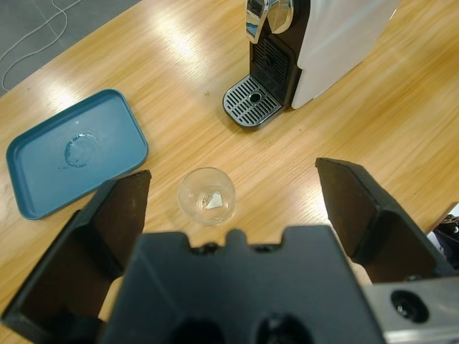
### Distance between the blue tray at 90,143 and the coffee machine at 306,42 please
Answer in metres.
Around 0.375 metres.

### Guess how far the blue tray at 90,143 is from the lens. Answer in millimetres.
I'd say 378 millimetres.

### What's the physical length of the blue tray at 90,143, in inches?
9.4 inches or so.

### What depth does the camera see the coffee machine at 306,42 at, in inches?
About 9.0 inches from the camera.

